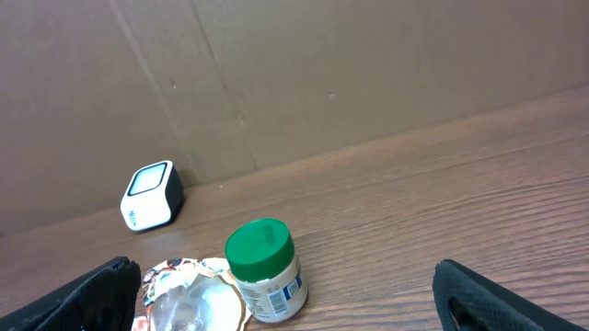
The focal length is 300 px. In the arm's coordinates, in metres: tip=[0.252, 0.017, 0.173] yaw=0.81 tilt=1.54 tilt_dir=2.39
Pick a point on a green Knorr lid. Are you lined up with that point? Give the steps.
Green Knorr lid: at (259, 246)
Spot straight below the gripper: below the picture
Error right in the picture ≈ -0.066 m
Error up in the picture ≈ 0.148 m
Picture right, in the arm's axes = (cos(yaw), sin(yaw)) = (cos(0.81), sin(0.81)) = (0.689, 0.724)
Picture up, in the arm's axes = (-sin(yaw), cos(yaw)) = (-0.724, 0.689)
Move = error right × picture right + error up × picture up = -0.066 × (0.689, 0.724) + 0.148 × (-0.724, 0.689) = (-0.153, 0.054) m
New position = tip + move = (0.252, 0.017) + (-0.153, 0.054) = (0.099, 0.071) m
Distance to move = √((-0.153)² + 0.054²) = 0.162 m
Lined up (within 0.02 m)? 0.162 ≥ 0.02, so no
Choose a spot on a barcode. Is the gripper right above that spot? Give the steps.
Barcode: at (277, 297)
Spot straight below the gripper: below the picture
Error right in the picture ≈ -0.062 m
Error up in the picture ≈ 0.126 m
Picture right, in the arm's axes = (cos(yaw), sin(yaw)) = (cos(0.81), sin(0.81)) = (0.689, 0.724)
Picture up, in the arm's axes = (-sin(yaw), cos(yaw)) = (-0.724, 0.689)
Move = error right × picture right + error up × picture up = -0.062 × (0.689, 0.724) + 0.126 × (-0.724, 0.689) = (-0.134, 0.042) m
New position = tip + move = (0.252, 0.017) + (-0.134, 0.042) = (0.118, 0.059) m
Distance to move = √((-0.134)² + 0.042²) = 0.140 m
Lined up (within 0.02 m)? 0.140 ≥ 0.02, so no
